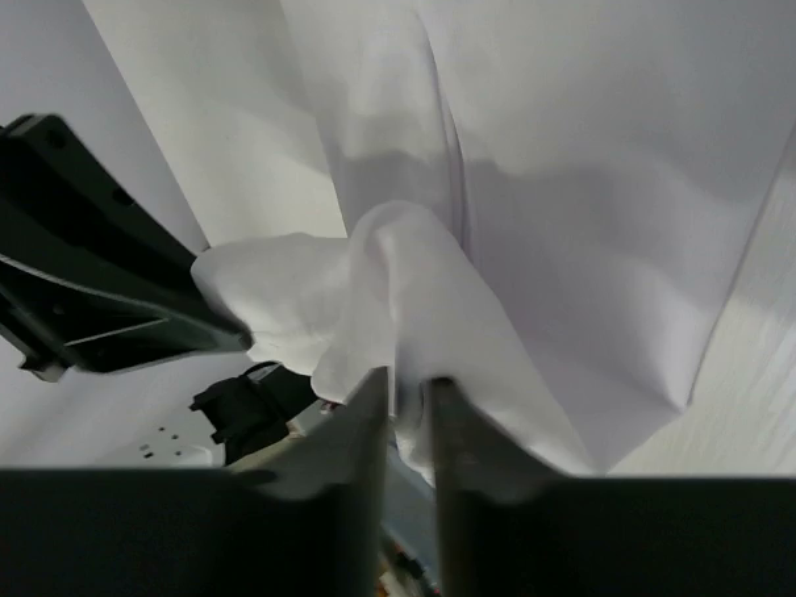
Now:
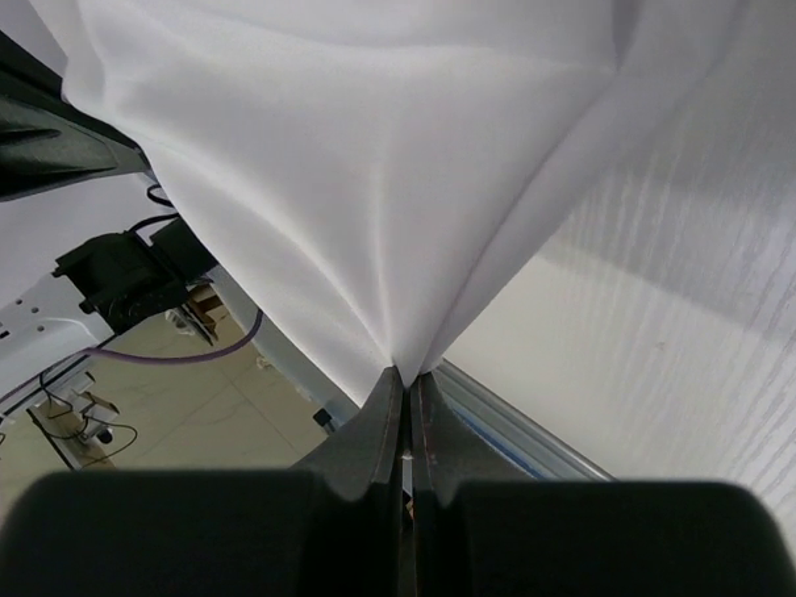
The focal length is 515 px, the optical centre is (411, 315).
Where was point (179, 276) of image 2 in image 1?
[283, 415]
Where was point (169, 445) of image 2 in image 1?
hidden
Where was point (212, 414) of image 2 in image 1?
hidden
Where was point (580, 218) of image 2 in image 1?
hidden
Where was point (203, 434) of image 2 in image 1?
hidden
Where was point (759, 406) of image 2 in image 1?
out of view
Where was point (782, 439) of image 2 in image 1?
out of view
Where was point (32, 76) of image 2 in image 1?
moved
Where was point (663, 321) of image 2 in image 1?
hidden
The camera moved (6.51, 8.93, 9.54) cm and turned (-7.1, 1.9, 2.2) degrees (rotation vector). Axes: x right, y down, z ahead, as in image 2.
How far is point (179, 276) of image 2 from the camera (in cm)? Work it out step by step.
Same point in image 1: (283, 415)
Lens distortion: small
Without the rotation = (283, 415) rotated by (7.1, -1.9, -2.2) degrees = (270, 356)
Parallax in x = 270 - 179 = 91 px
Pixels from centre = 270 - 411 = -141 px
Depth = (focal length * move right - pixels from centre * move ahead) / parallax = (515 * 6.51 - (-141) * 9.54) / 91 = (3352.65 - (-1345.14)) / 91 = 4697.79 / 91 = 51.6 cm
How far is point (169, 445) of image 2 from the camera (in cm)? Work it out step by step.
Same point in image 1: hidden, so can't triangulate
Depth by eye ~ 284.0 cm
